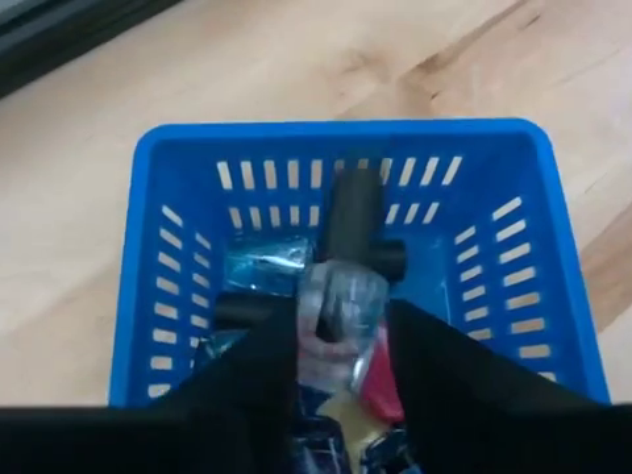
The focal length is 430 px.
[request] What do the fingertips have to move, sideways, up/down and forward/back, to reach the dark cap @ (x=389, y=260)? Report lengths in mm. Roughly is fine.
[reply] 13 mm to the right / 8 mm up / 19 mm forward.
